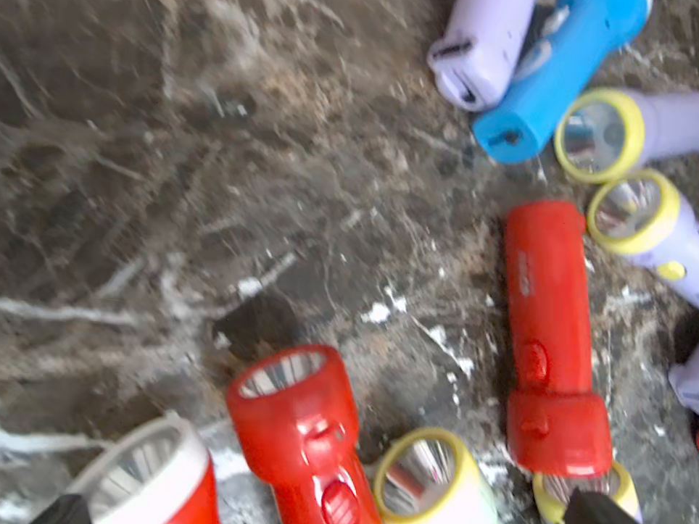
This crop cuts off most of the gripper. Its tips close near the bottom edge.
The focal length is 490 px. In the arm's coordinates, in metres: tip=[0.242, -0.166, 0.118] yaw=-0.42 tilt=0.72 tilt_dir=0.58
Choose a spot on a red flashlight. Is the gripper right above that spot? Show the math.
Red flashlight: at (291, 404)
Spot straight below the gripper: (209, 411)
Error right in the picture ≈ 0.018 m
Error up in the picture ≈ 0.008 m
Picture right, in the arm's axes = (cos(yaw), sin(yaw)) = (cos(-0.42), sin(-0.42)) = (0.913, -0.408)
Picture up, in the arm's axes = (-sin(yaw), cos(yaw)) = (0.408, 0.913)
Move = error right × picture right + error up × picture up = 0.018 × (0.913, -0.408) + 0.008 × (0.408, 0.913) = (0.020, 0.000) m
Goal = tip + move = (0.242, -0.166) + (0.020, 0.000) = (0.262, -0.166) m
Length of the move = √(0.020² + 0.000²) = 0.02000 m
Lined up (within 0.02 m)? 0.02000 ≥ 0.02, so no
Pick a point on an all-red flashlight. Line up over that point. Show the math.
All-red flashlight: at (557, 413)
Spot straight below the gripper: (209, 411)
Error right in the picture ≈ 0.150 m
Error up in the picture ≈ -0.007 m
Picture right, in the arm's axes = (cos(yaw), sin(yaw)) = (cos(-0.42), sin(-0.42)) = (0.913, -0.408)
Picture up, in the arm's axes = (-sin(yaw), cos(yaw)) = (0.408, 0.913)
Move = error right × picture right + error up × picture up = 0.150 × (0.913, -0.408) + (-0.007) × (0.408, 0.913) = (0.134, -0.068) m
Goal = tip + move = (0.242, -0.166) + (0.134, -0.068) = (0.376, -0.234) m
Length of the move = √(0.134² + (-0.068)²) = 0.150 m
Lined up already (within 0.02 m)? 0.150 ≥ 0.02, so no
